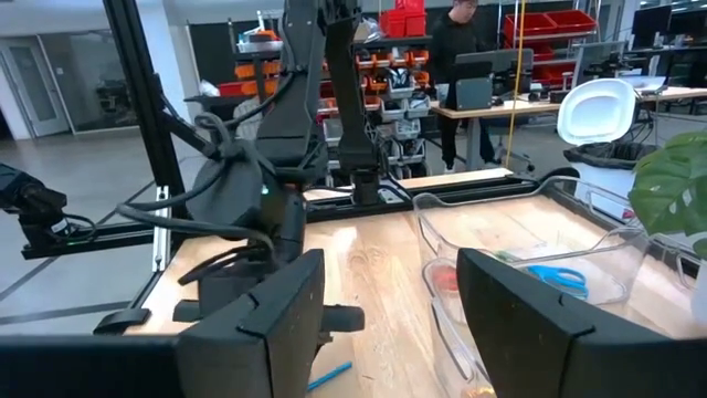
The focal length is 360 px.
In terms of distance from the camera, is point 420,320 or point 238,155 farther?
point 420,320

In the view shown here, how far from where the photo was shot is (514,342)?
7.5 centimetres

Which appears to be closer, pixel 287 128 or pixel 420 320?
pixel 287 128

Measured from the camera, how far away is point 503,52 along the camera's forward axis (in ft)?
7.354

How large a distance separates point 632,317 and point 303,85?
444 mm

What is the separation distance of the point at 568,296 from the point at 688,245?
0.359 meters

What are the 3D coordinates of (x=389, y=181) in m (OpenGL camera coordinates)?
(0.073, 0.039, -0.761)

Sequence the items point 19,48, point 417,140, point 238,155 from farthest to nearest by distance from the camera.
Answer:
point 19,48 > point 417,140 > point 238,155

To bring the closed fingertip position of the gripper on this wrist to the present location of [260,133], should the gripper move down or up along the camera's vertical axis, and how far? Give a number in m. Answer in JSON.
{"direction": "up", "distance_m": 0.088}

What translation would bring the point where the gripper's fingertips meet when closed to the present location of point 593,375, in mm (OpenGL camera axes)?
(25, -8, 56)

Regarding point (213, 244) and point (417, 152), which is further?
point (417, 152)

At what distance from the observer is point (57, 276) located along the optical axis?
7.236 feet

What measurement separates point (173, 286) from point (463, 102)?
208.5 cm

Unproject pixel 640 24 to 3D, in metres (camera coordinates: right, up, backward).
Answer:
(3.356, 2.067, -4.176)

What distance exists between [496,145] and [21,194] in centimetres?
284.4

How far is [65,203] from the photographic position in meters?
0.657

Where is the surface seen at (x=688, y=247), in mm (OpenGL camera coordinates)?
(301, -42, -320)

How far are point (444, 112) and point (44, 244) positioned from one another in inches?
81.45

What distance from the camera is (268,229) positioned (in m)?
0.298

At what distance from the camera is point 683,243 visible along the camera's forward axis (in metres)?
0.320

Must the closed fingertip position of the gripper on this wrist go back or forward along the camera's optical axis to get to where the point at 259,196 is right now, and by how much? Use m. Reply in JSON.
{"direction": "forward", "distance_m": 0.163}

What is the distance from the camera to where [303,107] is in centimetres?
37.2

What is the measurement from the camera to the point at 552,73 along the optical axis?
378.6 centimetres

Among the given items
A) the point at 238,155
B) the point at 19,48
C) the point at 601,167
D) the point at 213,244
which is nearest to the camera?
the point at 238,155

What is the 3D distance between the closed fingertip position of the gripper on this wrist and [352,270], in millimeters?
432

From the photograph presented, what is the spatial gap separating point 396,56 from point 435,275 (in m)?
1.900

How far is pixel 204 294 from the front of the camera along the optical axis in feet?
0.935
